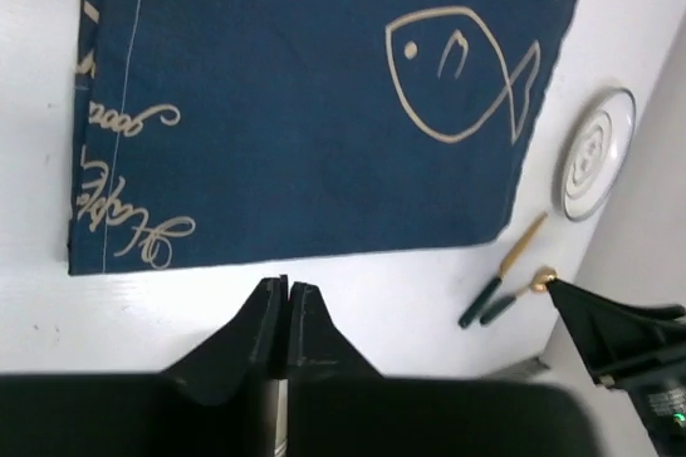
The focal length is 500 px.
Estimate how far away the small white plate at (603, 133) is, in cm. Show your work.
Physical span ~ 18.3 cm
Opposite edges: (572, 220), (619, 89)
Span in pixels = sqrt((619 - 572)**2 + (220 - 89)**2) = 139 px
Distance from the camera = focal length * physical span / span in pixels = 500 * 18.3 / 139 = 65.8 cm
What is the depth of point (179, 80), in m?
0.272
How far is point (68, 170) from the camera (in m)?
0.255
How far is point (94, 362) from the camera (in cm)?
30.8
